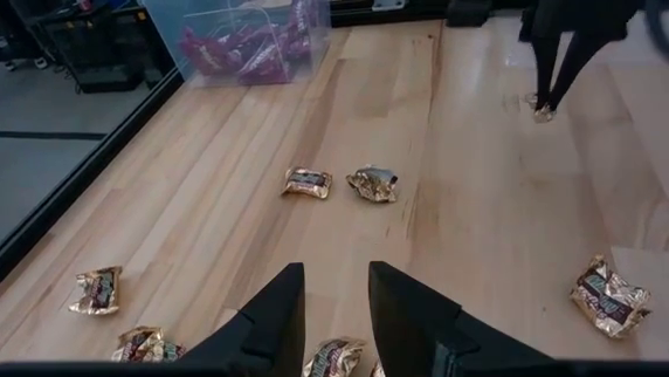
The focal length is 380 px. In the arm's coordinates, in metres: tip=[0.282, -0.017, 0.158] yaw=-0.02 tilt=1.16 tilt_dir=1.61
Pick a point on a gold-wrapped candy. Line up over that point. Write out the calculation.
Gold-wrapped candy: at (611, 300)
Spot straight below the gripper: below the image
Error right in the image ≈ 0.170 m
Error up in the image ≈ 0.066 m
Image right, in the arm's axes = (cos(yaw), sin(yaw)) = (cos(-0.02), sin(-0.02)) = (1.000, -0.020)
Image up, in the arm's axes = (-sin(yaw), cos(yaw)) = (0.020, 1.000)
Move = error right * image right + error up * image up = 0.170 * (1.000, -0.020) + 0.066 * (0.020, 1.000) = (0.171, 0.063) m
Goal = tip + move = (0.282, -0.017) + (0.171, 0.063) = (0.453, 0.046) m
Distance to move = sqrt(0.171^2 + 0.063^2) = 0.182 m
Already lined up (within 0.02 m)? 0.182 >= 0.02, so no
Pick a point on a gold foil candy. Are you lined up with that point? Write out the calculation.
Gold foil candy: at (98, 281)
Spot straight below the gripper: below the image
Error right in the image ≈ -0.205 m
Error up in the image ≈ 0.131 m
Image right, in the arm's axes = (cos(yaw), sin(yaw)) = (cos(-0.02), sin(-0.02)) = (1.000, -0.020)
Image up, in the arm's axes = (-sin(yaw), cos(yaw)) = (0.020, 1.000)
Move = error right * image right + error up * image up = -0.205 * (1.000, -0.020) + 0.131 * (0.020, 1.000) = (-0.202, 0.135) m
Goal = tip + move = (0.282, -0.017) + (-0.202, 0.135) = (0.080, 0.118) m
Distance to move = sqrt((-0.202)^2 + 0.135^2) = 0.243 m
Lined up (within 0.02 m)? 0.243 >= 0.02, so no
